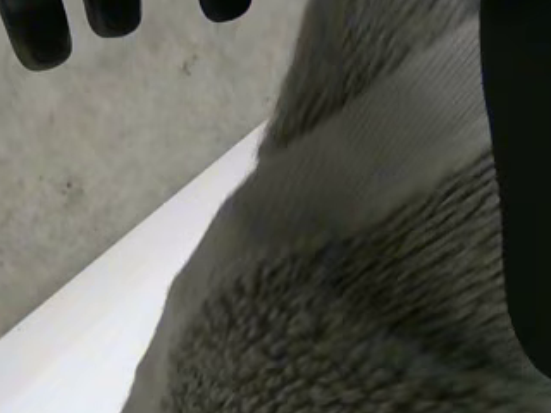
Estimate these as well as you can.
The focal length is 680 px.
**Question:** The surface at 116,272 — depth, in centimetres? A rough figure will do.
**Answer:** 60 centimetres.

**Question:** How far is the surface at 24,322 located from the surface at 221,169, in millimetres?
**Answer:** 261 millimetres.

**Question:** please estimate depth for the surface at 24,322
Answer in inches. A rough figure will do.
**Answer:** 24 inches.

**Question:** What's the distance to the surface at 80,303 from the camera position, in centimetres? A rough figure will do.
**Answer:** 58 centimetres.

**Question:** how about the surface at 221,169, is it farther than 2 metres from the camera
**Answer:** No.

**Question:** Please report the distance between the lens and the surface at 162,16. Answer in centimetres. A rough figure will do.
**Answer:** 76 centimetres.

